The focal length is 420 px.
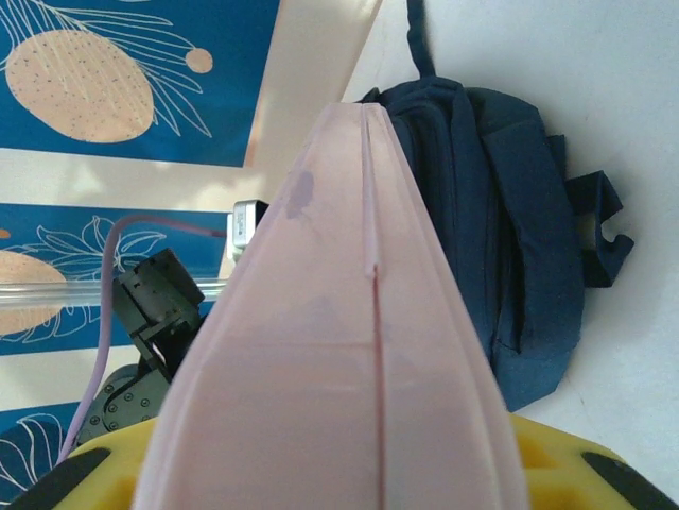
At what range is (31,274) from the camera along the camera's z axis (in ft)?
2.73

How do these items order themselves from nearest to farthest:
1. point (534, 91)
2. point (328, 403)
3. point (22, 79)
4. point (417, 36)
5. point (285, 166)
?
point (328, 403) < point (534, 91) < point (417, 36) < point (22, 79) < point (285, 166)

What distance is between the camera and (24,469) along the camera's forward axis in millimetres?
712

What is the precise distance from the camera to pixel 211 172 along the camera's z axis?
72.3 cm

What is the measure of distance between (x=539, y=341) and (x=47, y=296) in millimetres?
953

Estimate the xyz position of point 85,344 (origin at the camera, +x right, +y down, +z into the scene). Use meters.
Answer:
(-0.520, 0.189, 0.854)

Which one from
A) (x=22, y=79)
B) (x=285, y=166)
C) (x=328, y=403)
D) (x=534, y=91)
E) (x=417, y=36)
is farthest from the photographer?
(x=285, y=166)

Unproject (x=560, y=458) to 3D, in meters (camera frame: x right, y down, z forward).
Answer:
(0.034, 0.031, 0.061)

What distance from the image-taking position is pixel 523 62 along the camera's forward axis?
12.83 inches

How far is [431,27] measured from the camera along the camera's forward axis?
0.43 metres

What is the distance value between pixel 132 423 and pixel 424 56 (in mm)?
439

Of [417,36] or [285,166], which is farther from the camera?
[285,166]

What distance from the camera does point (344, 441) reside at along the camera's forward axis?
0.06 m

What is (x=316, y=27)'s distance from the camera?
549mm

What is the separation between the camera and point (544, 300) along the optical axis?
25.6cm

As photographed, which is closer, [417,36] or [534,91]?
[534,91]

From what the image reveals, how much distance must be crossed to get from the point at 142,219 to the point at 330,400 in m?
0.81

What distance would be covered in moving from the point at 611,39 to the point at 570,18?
0.133 feet

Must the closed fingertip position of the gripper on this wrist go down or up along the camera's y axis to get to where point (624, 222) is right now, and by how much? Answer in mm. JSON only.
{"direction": "up", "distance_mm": 53}

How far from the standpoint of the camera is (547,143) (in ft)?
0.86

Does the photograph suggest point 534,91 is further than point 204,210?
No

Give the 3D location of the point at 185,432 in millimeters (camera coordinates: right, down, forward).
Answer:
(-21, 25, 57)

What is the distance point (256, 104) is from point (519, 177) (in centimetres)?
47.5

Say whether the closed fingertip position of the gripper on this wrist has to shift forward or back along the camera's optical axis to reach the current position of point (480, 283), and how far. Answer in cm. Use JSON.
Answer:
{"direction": "forward", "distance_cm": 18.3}

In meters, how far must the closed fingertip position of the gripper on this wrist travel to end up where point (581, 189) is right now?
0.24

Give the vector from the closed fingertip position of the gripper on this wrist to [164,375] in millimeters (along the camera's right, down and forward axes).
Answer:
(-139, 64, 239)

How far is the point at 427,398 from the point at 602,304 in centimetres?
25.9
